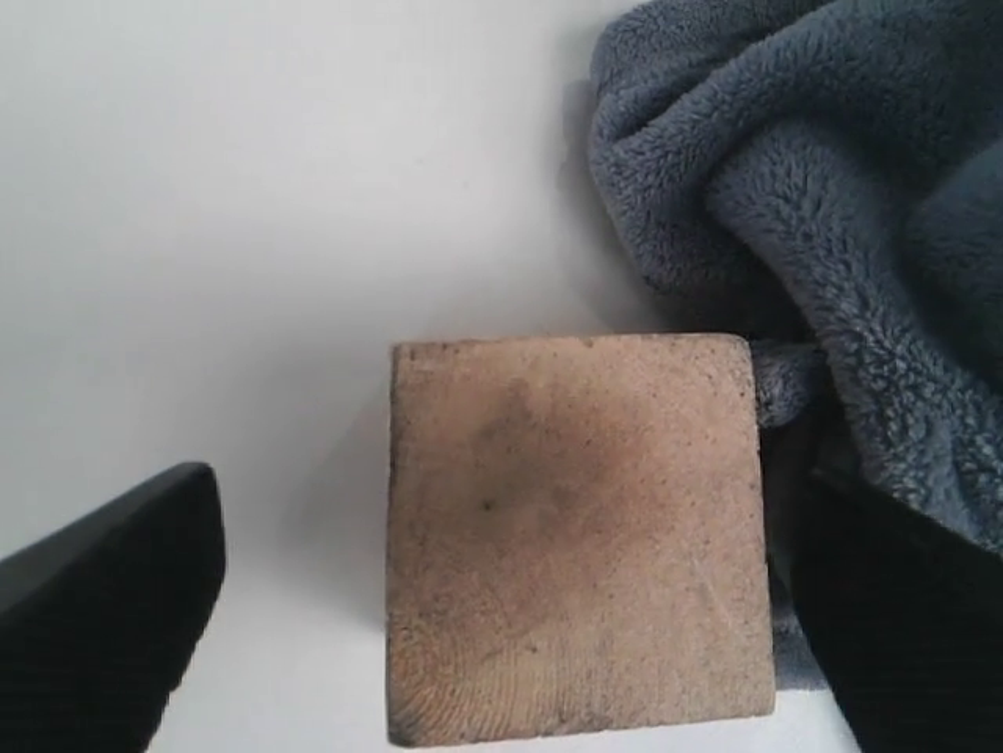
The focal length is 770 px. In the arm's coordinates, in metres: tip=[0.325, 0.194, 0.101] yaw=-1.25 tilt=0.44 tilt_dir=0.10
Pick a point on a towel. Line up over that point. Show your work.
Towel: at (795, 156)
Spot straight below the gripper: (486, 526)
Error right in the image ≈ 0.083 m
Error up in the image ≈ 0.091 m
Image right, in the arm's axes = (cos(yaw), sin(yaw)) = (cos(-1.25), sin(-1.25)) = (0.315, -0.949)
Image up, in the arm's axes = (-sin(yaw), cos(yaw)) = (0.949, 0.315)
Move = error right · image right + error up · image up = 0.083 · (0.315, -0.949) + 0.091 · (0.949, 0.315) = (0.113, -0.050) m
New position = tip + move = (0.325, 0.194) + (0.113, -0.050) = (0.438, 0.144) m
Distance to move = √(0.113² + (-0.050)²) = 0.124 m
Lined up to begin with (within 0.02 m)? 0.124 ≥ 0.02, so no
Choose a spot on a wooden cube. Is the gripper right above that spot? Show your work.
Wooden cube: at (575, 560)
Spot straight below the gripper: (486, 526)
Error right in the image ≈ 0.019 m
Error up in the image ≈ -0.006 m
Image right, in the arm's axes = (cos(yaw), sin(yaw)) = (cos(-1.25), sin(-1.25)) = (0.315, -0.949)
Image up, in the arm's axes = (-sin(yaw), cos(yaw)) = (0.949, 0.315)
Move = error right · image right + error up · image up = 0.019 · (0.315, -0.949) + (-0.006) · (0.949, 0.315) = (0.000, -0.020) m
New position = tip + move = (0.325, 0.194) + (0.000, -0.020) = (0.325, 0.174) m
Distance to move = √(0.000² + (-0.020)²) = 0.02000 m
Lined up (within 0.02 m)? 0.02000 ≥ 0.02, so no
